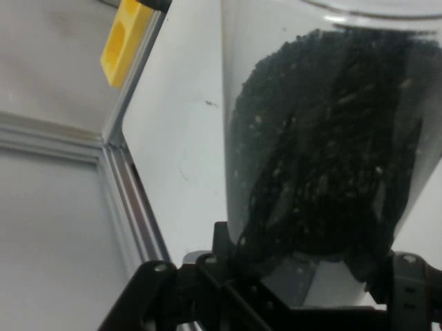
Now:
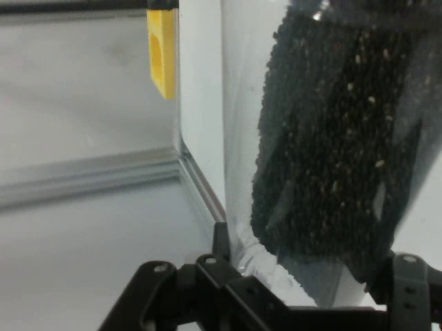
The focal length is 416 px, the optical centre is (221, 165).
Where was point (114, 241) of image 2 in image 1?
[16, 204]
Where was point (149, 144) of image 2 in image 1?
[73, 123]
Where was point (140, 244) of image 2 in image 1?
[42, 215]
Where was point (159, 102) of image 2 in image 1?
[93, 87]
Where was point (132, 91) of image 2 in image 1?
[67, 66]
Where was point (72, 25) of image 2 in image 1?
out of view
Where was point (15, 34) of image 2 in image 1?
out of view
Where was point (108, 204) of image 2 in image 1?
[17, 166]
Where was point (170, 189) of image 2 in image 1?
[84, 172]
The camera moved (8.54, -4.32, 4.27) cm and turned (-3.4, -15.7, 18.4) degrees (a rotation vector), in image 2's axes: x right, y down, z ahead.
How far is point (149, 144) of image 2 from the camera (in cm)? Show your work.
In image 1: (73, 123)
Lens distortion: small
Without the rotation = (73, 123) rotated by (3.4, 15.7, -18.4) degrees = (182, 130)
Shift in x = 182 − 149 = 33 px
Pixels from centre = 182 − 221 = -39 px
Depth = (focal length × move right − pixels from centre × move ahead) / shift = (416 × 8.54 − (-39) × 4.27) / 33 = (3552.64 − (-166.53)) / 33 = 3719.17 / 33 = 112.7 cm
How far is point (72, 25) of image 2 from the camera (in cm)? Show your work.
In image 1: out of view, so can't triangulate
Depth by eye ≈ 165.6 cm
